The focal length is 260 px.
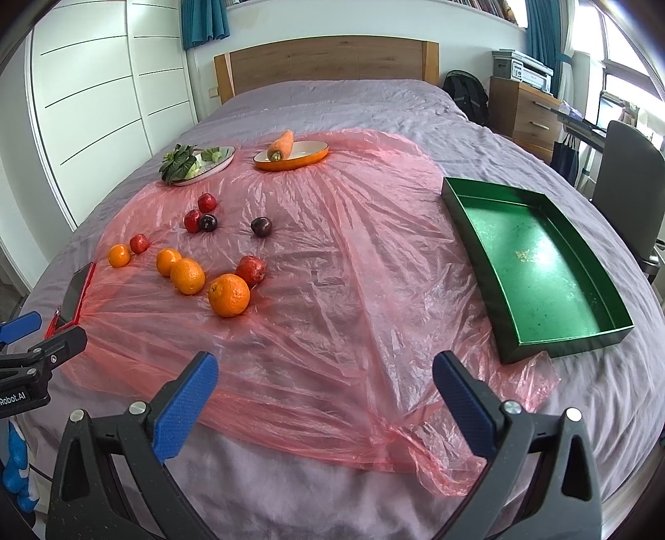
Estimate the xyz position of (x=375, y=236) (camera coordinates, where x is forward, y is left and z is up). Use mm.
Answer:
(289, -57, 48)

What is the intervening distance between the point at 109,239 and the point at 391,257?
1.613 ft

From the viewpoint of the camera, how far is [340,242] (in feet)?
0.943

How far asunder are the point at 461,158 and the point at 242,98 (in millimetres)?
1368

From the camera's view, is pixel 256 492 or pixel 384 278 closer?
pixel 256 492

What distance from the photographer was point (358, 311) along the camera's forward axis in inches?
8.72

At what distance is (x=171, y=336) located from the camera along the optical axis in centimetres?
21.8

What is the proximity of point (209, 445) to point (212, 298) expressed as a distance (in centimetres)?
13.9

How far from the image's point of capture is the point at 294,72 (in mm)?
1306

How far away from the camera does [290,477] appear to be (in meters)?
0.132

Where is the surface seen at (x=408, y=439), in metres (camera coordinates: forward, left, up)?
(0.139, -0.055, -0.107)

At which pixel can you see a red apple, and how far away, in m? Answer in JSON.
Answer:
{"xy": [250, 269], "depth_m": 0.263}

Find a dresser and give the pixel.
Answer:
(523, 110)

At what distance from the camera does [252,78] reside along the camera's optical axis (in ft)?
4.387

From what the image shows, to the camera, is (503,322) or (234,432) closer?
(234,432)

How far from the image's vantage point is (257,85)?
54.09 inches

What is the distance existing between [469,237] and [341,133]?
1.392 feet

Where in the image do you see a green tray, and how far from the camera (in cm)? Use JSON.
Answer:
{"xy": [540, 266], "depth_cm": 24.5}

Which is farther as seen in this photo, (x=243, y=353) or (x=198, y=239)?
(x=198, y=239)

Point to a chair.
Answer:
[627, 178]

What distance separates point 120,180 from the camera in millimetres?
932
